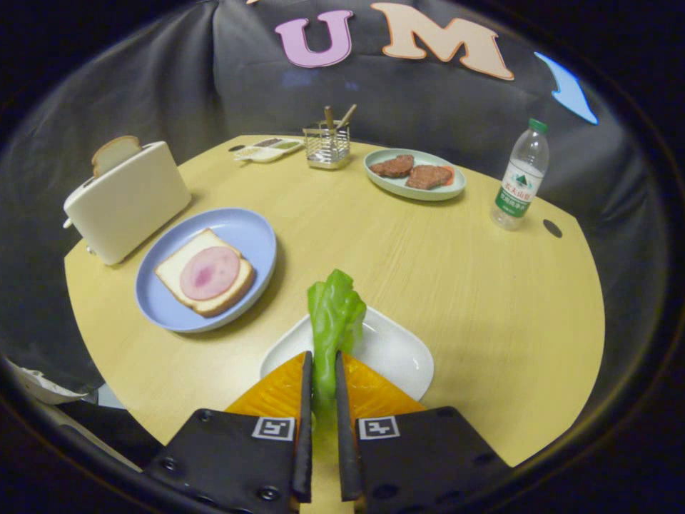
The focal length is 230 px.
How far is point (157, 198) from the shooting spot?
31.3cm

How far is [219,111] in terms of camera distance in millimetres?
732

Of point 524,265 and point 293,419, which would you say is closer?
point 293,419

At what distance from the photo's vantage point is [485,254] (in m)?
0.31

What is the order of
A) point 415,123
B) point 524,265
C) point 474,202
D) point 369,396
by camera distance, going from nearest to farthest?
point 369,396 → point 524,265 → point 474,202 → point 415,123

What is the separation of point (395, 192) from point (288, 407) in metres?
0.39

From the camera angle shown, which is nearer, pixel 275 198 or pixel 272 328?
pixel 272 328

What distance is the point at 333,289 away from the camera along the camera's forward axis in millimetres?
158

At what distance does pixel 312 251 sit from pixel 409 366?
0.690ft

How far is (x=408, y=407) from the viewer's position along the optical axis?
3.09 inches

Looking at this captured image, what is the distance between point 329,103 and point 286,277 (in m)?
0.69

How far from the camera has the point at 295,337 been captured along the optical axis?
22.0cm

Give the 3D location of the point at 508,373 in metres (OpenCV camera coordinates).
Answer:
(0.195, 0.149, 0.184)

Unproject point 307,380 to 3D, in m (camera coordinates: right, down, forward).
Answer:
(-0.018, 0.074, 0.106)

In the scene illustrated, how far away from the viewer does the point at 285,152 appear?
543 millimetres

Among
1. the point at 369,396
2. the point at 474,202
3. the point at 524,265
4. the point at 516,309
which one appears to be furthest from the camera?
the point at 474,202

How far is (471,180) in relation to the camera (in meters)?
0.46

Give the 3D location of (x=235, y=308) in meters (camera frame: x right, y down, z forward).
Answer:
(-0.111, 0.061, 0.219)

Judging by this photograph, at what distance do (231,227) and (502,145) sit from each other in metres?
0.71

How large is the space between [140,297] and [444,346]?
14.74 inches

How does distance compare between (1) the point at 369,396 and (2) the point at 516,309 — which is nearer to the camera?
(1) the point at 369,396

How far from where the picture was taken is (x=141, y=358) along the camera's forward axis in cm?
19.1

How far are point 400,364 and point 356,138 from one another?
744 millimetres
